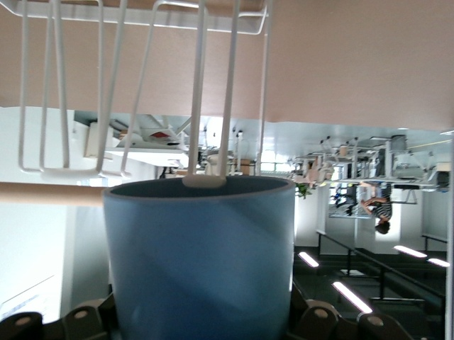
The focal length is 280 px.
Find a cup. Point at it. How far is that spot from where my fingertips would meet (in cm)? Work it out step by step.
Where the fingertips would meet: at (211, 276), depth ≈ 16.4 cm
Cup: at (199, 263), depth ≈ 8.4 cm
Ahead = object depth - fingertip depth = 8.4 - 16.4 = -8.0 cm
Right of the fingertips ≈ 0.1 cm
Down from the fingertips ≈ -3.5 cm
Straight-line distance = √(ahead² + right² + down²) = √((-8.0)² + 0.1² + (-3.5)²) = 8.7 cm
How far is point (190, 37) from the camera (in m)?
0.288
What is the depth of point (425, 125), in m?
0.633
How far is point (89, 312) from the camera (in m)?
0.109
